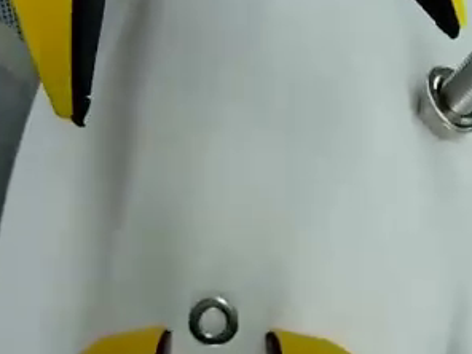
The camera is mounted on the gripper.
How far is the small washer @ (212,319) from where the picture was taken? (in inches)
Answer:
about 5.0 in
Find the true width of the small washer @ (212,319). (in inches)
Answer:
about 0.8 in
